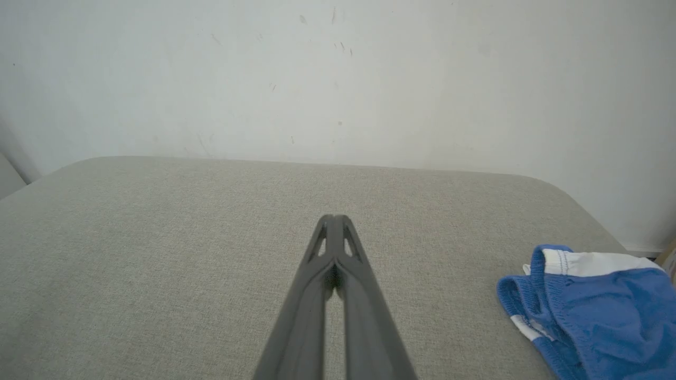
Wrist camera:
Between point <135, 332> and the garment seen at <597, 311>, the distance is 16 inches.
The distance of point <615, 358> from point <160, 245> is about 18 inches.
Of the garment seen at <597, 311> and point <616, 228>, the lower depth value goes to the garment seen at <597, 311>.
